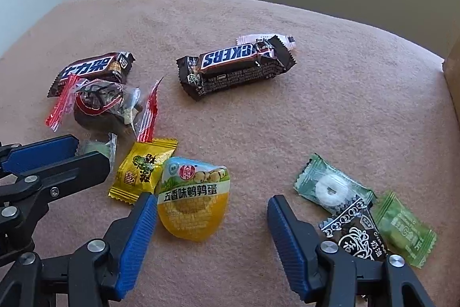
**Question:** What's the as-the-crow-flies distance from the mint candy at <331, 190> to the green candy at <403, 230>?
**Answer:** 5.0 cm

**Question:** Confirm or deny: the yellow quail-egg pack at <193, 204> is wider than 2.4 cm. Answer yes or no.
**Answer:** yes

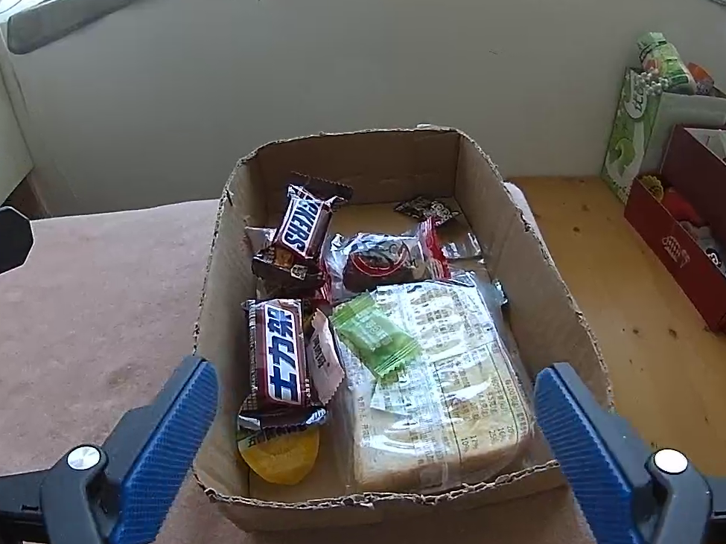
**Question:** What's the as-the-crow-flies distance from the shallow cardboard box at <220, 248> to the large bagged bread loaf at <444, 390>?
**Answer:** 14.3 cm

